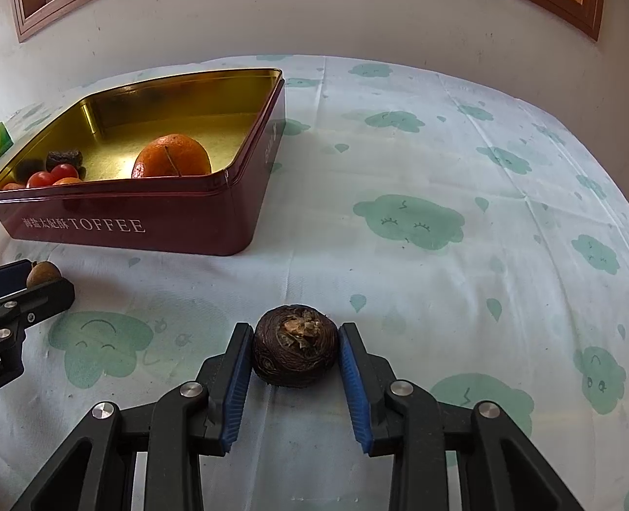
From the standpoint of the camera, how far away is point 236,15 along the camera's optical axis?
45.2 cm

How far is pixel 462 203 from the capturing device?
0.196 meters

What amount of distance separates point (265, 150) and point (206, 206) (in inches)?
2.66

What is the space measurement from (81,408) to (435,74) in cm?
56.6

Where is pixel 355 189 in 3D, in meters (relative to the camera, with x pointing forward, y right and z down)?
(0.198, 0.028, -0.045)

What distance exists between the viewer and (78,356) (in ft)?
0.366

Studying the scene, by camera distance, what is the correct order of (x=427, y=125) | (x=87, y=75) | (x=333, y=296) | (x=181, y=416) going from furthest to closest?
(x=87, y=75) > (x=427, y=125) > (x=333, y=296) > (x=181, y=416)

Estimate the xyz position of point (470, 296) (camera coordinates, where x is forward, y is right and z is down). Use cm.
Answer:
(14.6, 8.5, 2.2)

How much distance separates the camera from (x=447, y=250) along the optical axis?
16.6cm

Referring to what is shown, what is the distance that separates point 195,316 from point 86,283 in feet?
0.258

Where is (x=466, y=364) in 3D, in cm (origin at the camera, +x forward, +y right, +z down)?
(12.2, 7.2, 5.1)

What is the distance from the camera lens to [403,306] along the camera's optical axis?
142 millimetres

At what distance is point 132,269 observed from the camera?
148 millimetres

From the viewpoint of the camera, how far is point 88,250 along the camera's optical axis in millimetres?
155

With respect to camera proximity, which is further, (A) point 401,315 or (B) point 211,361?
(A) point 401,315

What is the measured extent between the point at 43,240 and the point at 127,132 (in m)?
0.159

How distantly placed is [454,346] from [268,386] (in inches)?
3.45

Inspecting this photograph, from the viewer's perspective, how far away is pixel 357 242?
167 millimetres

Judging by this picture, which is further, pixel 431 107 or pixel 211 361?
pixel 431 107

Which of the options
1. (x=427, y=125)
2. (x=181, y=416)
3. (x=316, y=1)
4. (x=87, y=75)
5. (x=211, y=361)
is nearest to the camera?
(x=181, y=416)

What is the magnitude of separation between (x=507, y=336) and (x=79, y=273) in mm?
249

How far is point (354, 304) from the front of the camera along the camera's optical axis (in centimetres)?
14.2

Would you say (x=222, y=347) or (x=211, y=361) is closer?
(x=211, y=361)
